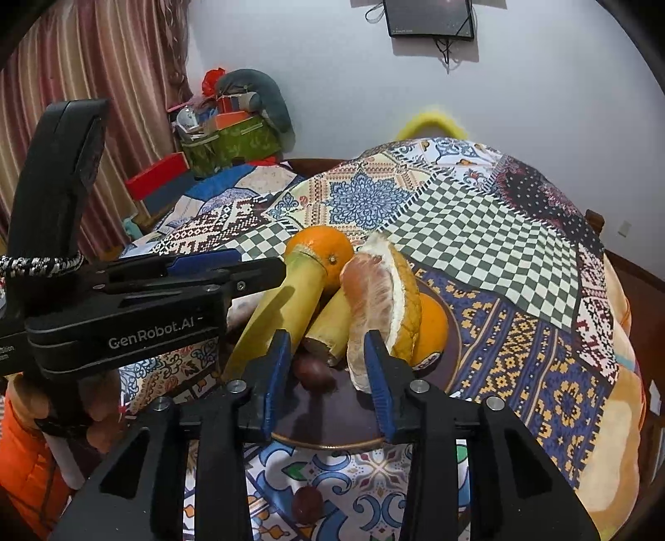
So how far away from us is the surface at x=538, y=344 in this picture?
A) 28.0 cm B) 4.7 cm C) 8.5 cm D) 15.4 cm
D
Would you say the surface at x=378, y=185 is behind the surface at x=122, y=165, depth-wise, from the camera's view?
A) Yes B) No
B
What depth does the camera see the glossy round grape at x=314, y=372 at?
A) 8.0 cm B) 16.5 cm
B
